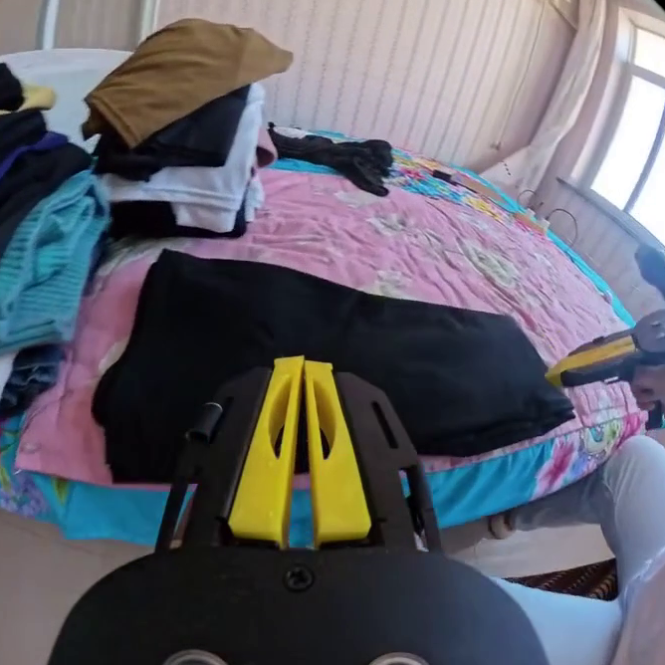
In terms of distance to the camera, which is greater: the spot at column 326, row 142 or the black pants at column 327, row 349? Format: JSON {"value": "spot at column 326, row 142"}
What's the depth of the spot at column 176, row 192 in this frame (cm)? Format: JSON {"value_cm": 36.4}
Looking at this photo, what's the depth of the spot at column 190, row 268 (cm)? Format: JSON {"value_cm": 32.1}
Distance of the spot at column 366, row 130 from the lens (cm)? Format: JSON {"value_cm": 189.2}
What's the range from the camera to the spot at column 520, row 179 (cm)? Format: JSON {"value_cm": 201.1}
